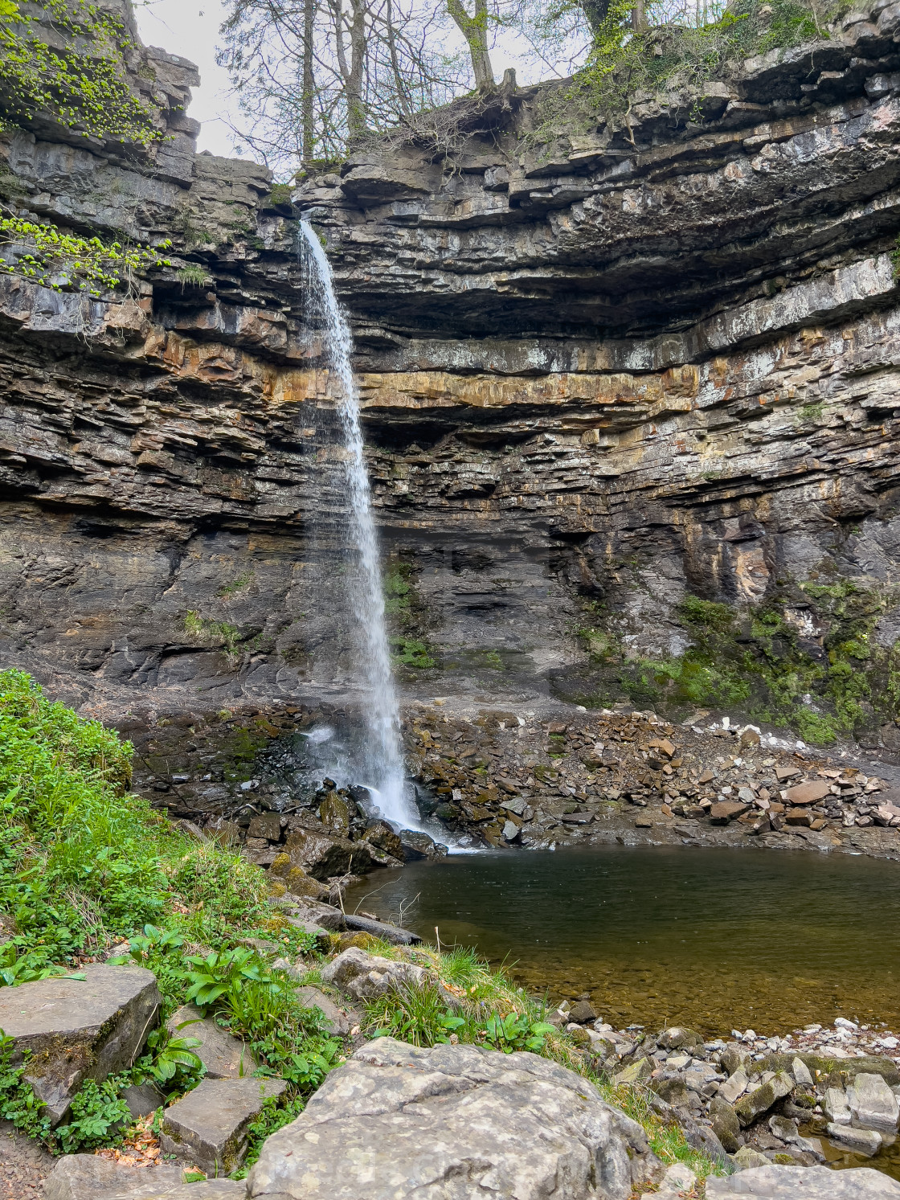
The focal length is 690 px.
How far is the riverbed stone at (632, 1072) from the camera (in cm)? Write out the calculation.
Endpoints: (612, 1084), (653, 1063)
Real size ≈ 30.7 cm
Size in the image = √((653 − 612)² + (1084 − 1063)²) = 46 px
Depth = focal length × real size / size in the image = 690 × 30.7 / 46 = 460.5 cm
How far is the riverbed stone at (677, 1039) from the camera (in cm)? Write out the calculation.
Endpoints: (657, 1044), (701, 1035)
Real size ≈ 34.7 cm
Size in the image = √((701 − 657)² + (1044 − 1035)²) = 45 px
Depth = focal length × real size / size in the image = 690 × 34.7 / 45 = 532.1 cm
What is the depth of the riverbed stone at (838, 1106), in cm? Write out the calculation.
Endpoints: (836, 1088), (836, 1123)
Real size ≈ 22.5 cm
Size in the image = 1123 − 1088 = 35 px
Depth = focal length × real size / size in the image = 690 × 22.5 / 35 = 443.6 cm
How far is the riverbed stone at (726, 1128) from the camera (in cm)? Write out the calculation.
Endpoints: (712, 1099), (737, 1150)
Real size ≈ 35.1 cm
Size in the image = √((737 − 712)² + (1150 − 1099)²) = 57 px
Depth = focal length × real size / size in the image = 690 × 35.1 / 57 = 424.9 cm
